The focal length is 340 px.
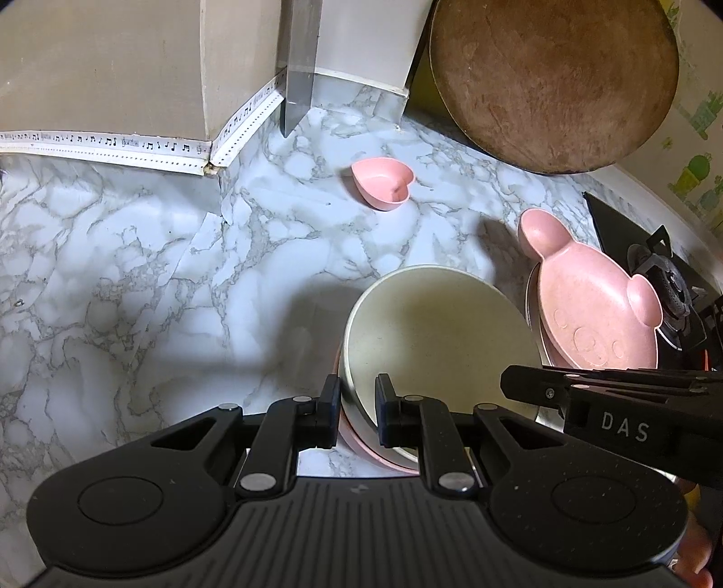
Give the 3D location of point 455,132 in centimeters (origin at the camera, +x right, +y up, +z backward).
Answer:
(15.6, 26.7, -47.4)

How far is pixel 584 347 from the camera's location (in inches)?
11.19

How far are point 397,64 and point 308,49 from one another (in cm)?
11.8

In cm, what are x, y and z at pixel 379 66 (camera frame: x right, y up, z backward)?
(2.9, 31.2, -37.1)

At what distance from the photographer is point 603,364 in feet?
0.919

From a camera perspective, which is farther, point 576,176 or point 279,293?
point 576,176

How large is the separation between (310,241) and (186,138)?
14.9cm

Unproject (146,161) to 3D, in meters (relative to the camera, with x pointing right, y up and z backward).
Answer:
(-0.192, 0.127, -0.244)

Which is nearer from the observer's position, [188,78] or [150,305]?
[188,78]

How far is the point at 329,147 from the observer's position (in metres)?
0.384

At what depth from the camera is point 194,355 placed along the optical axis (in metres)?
0.231

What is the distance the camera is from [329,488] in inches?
2.31

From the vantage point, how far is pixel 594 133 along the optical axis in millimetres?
370

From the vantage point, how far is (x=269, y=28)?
245mm

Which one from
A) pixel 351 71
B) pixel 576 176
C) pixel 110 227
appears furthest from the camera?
pixel 576 176

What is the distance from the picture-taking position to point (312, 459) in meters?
0.215

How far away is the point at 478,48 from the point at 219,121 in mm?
314

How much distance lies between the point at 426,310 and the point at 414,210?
18.7cm

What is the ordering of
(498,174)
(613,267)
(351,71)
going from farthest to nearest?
(498,174) > (351,71) > (613,267)

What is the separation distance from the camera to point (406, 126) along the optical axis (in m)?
0.450

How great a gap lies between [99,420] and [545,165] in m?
0.636

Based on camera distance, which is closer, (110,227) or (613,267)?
(110,227)

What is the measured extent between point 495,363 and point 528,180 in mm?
397
